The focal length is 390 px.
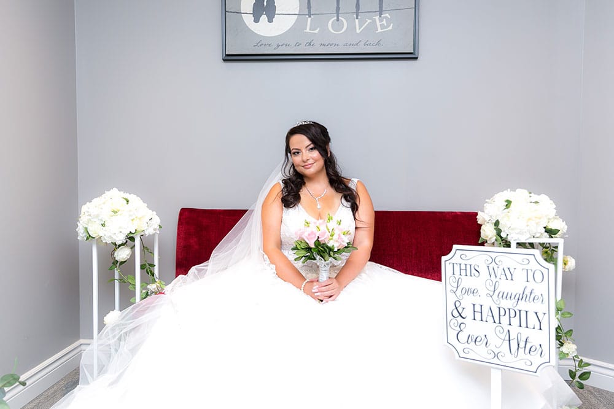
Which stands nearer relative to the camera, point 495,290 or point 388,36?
point 495,290

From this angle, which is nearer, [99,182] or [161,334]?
[161,334]

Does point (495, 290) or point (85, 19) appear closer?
point (495, 290)

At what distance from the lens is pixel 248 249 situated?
218cm

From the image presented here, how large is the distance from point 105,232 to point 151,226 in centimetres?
25

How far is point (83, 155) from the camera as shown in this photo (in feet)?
8.84

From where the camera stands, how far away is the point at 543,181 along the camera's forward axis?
2543 millimetres

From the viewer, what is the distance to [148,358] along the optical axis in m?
1.53

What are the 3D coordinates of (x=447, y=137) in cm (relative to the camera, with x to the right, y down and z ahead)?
(93, -45, 258)

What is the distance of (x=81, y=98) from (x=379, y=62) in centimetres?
204

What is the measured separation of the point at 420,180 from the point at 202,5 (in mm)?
1876

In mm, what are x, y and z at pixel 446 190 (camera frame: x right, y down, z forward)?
(930, -92, 2592)

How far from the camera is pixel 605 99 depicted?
2.37 m

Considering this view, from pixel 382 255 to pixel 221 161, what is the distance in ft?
4.07

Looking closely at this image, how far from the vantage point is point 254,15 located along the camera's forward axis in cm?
257

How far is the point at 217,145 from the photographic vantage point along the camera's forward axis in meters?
2.66

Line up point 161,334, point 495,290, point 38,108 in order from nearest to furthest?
1. point 495,290
2. point 161,334
3. point 38,108

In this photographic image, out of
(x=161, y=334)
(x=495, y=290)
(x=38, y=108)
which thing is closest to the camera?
(x=495, y=290)

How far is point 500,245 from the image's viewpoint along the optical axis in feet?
6.97

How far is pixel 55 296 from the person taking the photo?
8.13 feet

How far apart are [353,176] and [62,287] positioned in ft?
6.72

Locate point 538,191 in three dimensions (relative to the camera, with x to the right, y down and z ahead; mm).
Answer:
(1515, -83, 2551)

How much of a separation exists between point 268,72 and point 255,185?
76 centimetres
